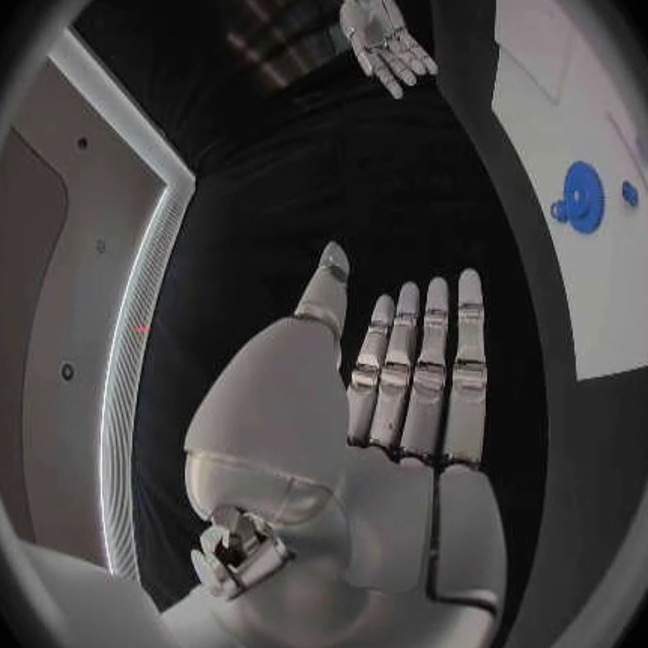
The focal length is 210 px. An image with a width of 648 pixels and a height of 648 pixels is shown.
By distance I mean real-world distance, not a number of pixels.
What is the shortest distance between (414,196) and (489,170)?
1.111 ft

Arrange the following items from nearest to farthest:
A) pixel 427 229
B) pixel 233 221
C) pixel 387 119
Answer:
pixel 427 229 → pixel 387 119 → pixel 233 221

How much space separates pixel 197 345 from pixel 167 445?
0.468 meters

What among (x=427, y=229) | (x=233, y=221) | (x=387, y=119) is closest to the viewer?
(x=427, y=229)

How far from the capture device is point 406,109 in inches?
27.45

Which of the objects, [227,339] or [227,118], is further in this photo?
[227,118]

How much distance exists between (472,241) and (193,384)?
116.2 cm

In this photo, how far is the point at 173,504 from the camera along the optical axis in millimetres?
638

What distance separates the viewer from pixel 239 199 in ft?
3.231

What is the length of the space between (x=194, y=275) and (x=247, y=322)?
1.791 feet

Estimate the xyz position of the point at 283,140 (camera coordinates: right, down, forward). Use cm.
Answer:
(-23.2, -83.8, 97.0)

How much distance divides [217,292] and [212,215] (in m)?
0.499

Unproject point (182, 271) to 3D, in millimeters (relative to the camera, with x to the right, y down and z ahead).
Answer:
(-881, -265, 1074)

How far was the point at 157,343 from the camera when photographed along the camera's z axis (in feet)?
3.370

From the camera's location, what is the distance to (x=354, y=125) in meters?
0.785

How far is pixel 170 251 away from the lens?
123.2 centimetres

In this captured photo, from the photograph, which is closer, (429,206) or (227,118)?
(429,206)

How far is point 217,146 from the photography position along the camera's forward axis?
114.7cm

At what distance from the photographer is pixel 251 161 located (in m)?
1.045

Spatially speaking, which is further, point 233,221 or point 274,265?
point 233,221

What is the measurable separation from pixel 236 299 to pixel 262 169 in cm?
62.9

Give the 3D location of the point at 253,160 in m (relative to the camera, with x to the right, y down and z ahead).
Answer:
(-0.429, -0.798, 1.043)

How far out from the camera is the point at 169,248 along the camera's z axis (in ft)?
3.999
